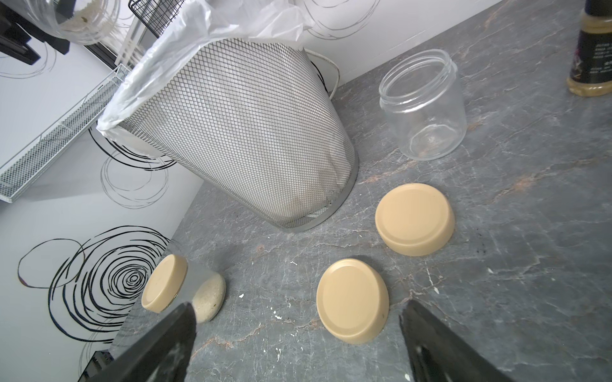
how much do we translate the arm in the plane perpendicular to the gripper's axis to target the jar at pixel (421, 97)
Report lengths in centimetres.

12.9 centimeters to the right, 6.9 centimeters up

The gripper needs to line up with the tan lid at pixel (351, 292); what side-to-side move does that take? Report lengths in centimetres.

5.8 centimeters to the right

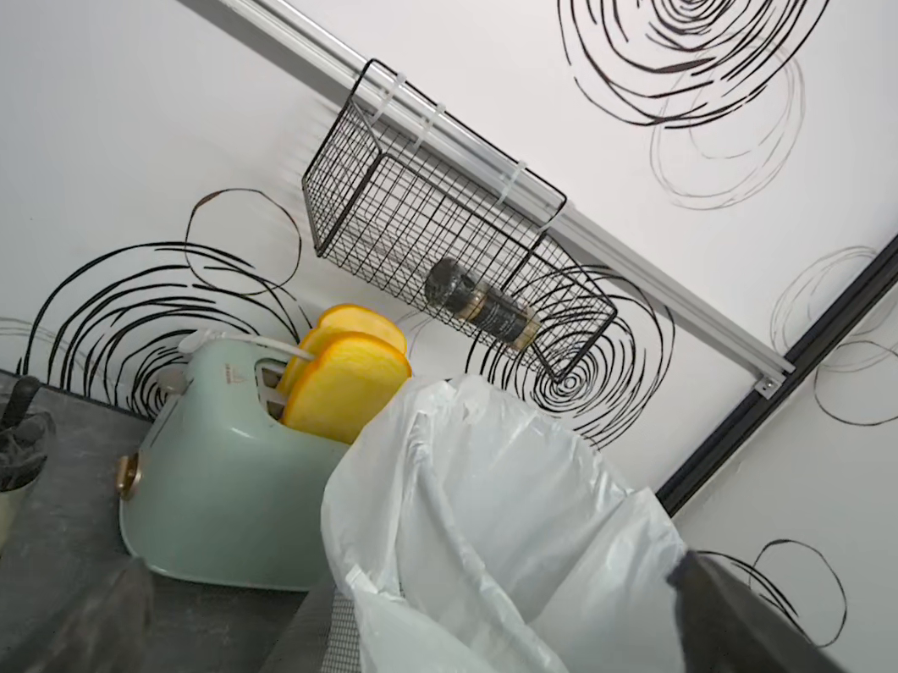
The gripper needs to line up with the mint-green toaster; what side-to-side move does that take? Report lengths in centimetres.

14.3 centimeters to the left

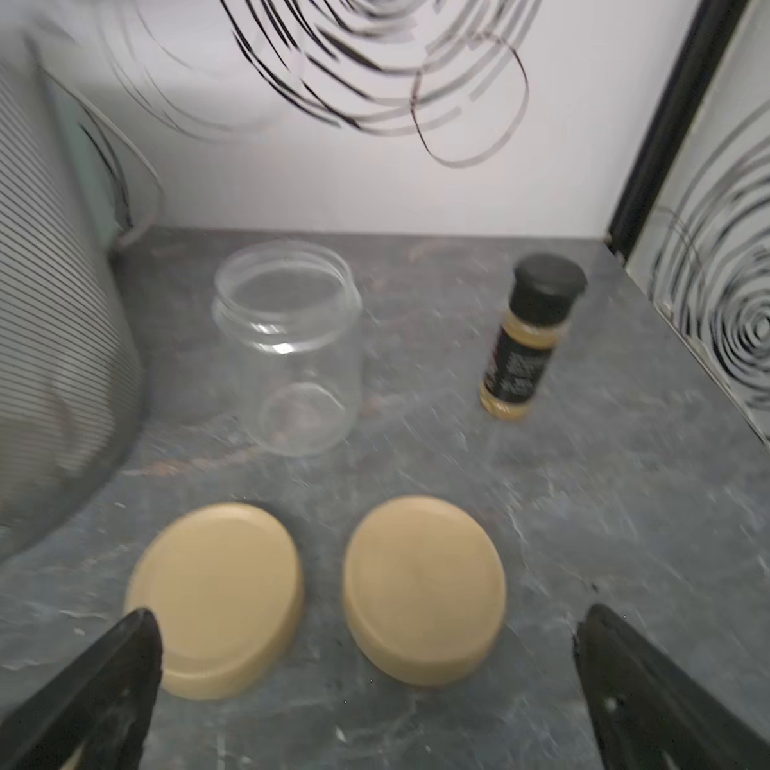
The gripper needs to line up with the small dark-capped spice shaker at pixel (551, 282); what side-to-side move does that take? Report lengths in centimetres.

10.1 centimeters to the right

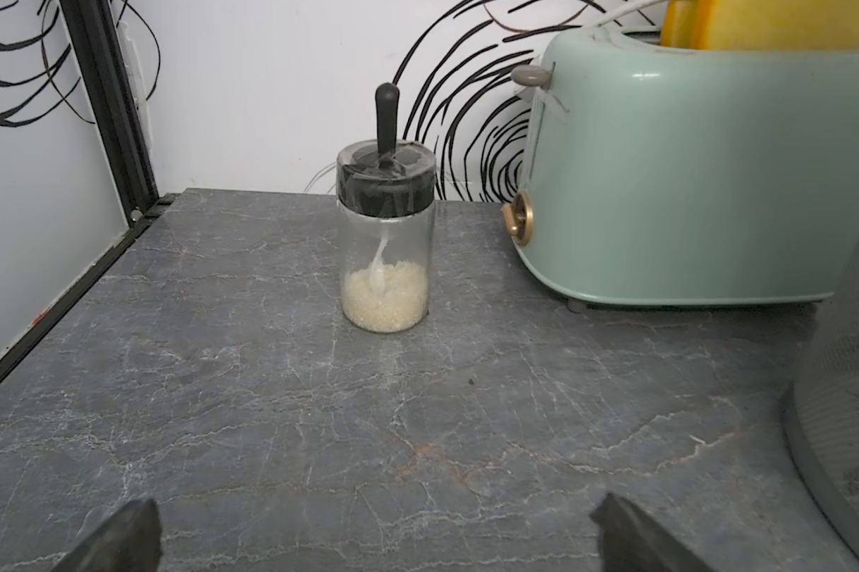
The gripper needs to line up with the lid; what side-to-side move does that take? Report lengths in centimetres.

0.7 centimeters to the right

